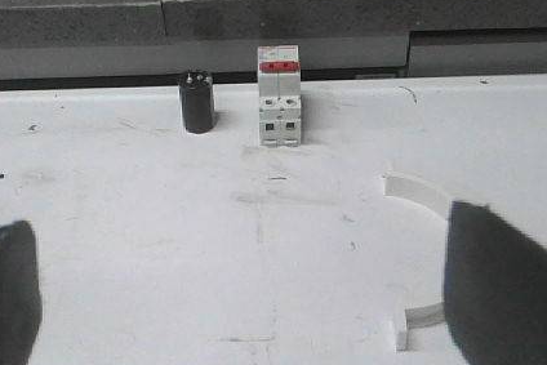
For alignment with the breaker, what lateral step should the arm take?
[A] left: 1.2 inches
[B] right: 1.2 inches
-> [B]
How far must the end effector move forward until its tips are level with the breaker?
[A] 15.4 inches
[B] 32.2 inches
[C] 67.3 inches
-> [A]
